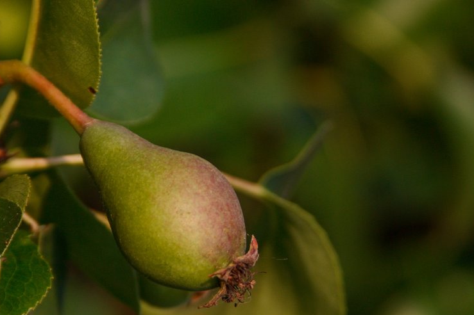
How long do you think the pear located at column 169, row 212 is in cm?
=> 4.5
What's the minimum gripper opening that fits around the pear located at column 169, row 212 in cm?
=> 2.4
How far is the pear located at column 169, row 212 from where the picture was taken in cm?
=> 22.2
